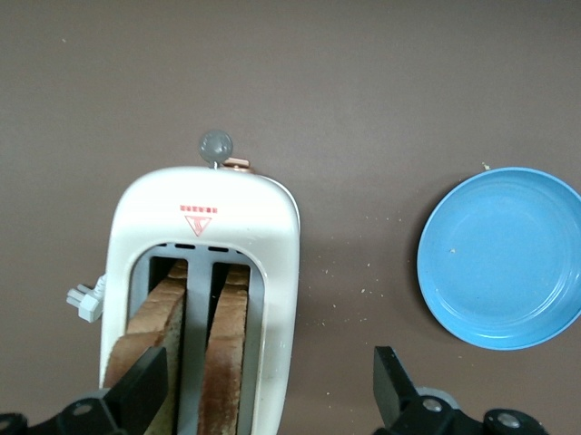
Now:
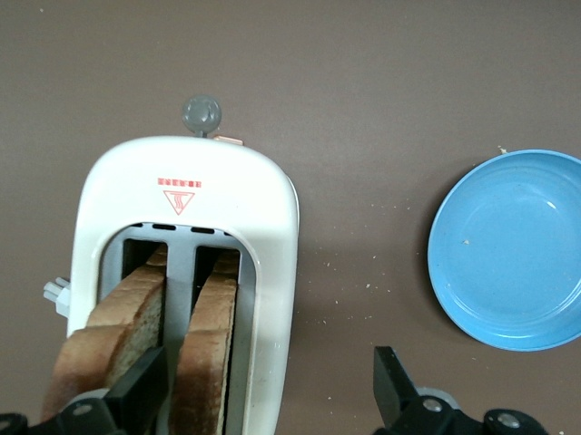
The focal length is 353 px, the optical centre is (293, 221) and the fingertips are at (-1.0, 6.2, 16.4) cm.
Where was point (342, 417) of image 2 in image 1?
[340, 410]
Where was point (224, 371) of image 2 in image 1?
[240, 369]
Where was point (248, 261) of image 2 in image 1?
[257, 275]
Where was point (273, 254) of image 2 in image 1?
[279, 269]
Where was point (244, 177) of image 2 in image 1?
[254, 203]
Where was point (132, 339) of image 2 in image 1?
[162, 343]
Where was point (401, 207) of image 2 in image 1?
[393, 218]
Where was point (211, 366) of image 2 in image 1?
[231, 365]
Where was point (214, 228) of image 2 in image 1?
[228, 247]
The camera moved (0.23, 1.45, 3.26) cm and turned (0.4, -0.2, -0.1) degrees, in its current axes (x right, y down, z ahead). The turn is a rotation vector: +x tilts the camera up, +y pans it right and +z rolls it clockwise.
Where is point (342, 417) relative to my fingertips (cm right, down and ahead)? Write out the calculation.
In image 1: (340, 410)
Lens distortion: small
Without the rotation = (340, 410) rotated by (-0.4, 0.2, 0.1) degrees = (341, 413)
Parallax in y = 413 - 417 = -4 px, too small to triangulate
Estimated depth ≈ 37.4 cm
Right of the camera ≈ 5.3 cm
Down from the camera ≈ 21.0 cm
Offset = (right, down, depth) - fingertips = (5.3, 21.0, 37.4) - (-1.0, 6.2, 16.4) = (6.3, 14.8, 21.0) cm
Between the fingers? no
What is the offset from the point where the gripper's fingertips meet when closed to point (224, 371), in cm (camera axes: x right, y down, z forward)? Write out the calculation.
In image 1: (240, 369)
Lens distortion: small
Without the rotation = (240, 369) rotated by (-0.4, 0.2, 0.1) degrees = (241, 372)
Parallax in x = 241 - 224 = 17 px
Pixels from centre = 241 - 293 = -52 px
Depth = (focal length * move right - pixels from centre * move ahead) / parallax = (353 * 0.23 - (-52) * 3.26) / 17 = (81.19 - (-169.52)) / 17 = 250.71 / 17 = 14.7 cm
Right of the camera = (x - centre x) * depth / focal length = (224 - 293) * 14.7 / 353 = -2.9 cm
Down from the camera = (y - centre y) * depth / focal length = (371 - 221) * 14.7 / 353 = 6.2 cm
Offset = (right, down, depth) - fingertips = (-2.9, 6.2, 14.7) - (-1.0, 6.2, 16.4) = (-1.9, 0.0, -1.7) cm
Between the fingers? yes
